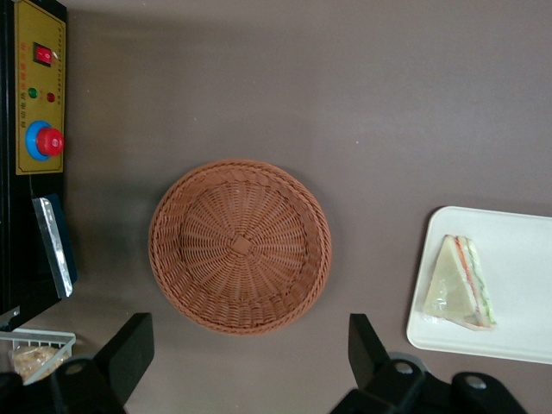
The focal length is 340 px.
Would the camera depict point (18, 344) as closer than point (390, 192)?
No

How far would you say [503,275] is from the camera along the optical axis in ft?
1.897

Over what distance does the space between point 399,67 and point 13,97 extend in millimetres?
548

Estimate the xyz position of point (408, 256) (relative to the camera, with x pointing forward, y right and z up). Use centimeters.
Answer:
(58.0, 22.6, -7.8)

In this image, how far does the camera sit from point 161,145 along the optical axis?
559 millimetres

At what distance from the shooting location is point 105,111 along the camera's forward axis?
552mm

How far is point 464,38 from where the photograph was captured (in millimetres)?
510

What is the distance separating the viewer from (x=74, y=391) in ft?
0.306

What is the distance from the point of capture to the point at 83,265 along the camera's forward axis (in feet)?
1.988

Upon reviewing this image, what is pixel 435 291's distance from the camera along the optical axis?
575 millimetres

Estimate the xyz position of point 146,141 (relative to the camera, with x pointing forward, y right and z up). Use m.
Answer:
(0.558, -0.221, 0.118)

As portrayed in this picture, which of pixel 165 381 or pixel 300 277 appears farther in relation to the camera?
pixel 165 381

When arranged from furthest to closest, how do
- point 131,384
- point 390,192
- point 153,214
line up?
point 390,192, point 153,214, point 131,384

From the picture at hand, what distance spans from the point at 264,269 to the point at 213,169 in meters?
0.192

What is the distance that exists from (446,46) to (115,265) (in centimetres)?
66.4

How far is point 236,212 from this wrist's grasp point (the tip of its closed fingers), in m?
0.404

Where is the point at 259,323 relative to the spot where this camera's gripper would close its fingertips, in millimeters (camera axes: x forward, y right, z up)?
(399, -20, -137)

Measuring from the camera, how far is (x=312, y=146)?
54.9 cm

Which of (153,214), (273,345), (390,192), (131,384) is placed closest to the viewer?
(131,384)

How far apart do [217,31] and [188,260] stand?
37.8 centimetres

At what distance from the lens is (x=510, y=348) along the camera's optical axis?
0.604 meters

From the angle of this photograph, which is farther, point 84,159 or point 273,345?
point 273,345

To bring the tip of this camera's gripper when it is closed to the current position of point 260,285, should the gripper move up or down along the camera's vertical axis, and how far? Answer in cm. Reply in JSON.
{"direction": "down", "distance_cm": 7.6}

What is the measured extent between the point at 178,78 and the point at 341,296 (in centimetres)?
46.2

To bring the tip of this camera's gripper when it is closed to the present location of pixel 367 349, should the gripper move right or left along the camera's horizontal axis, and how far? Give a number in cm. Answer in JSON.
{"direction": "right", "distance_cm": 4.3}

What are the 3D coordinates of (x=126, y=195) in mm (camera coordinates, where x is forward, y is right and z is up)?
(578, -263, 28)

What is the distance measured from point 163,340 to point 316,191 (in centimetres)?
40.0
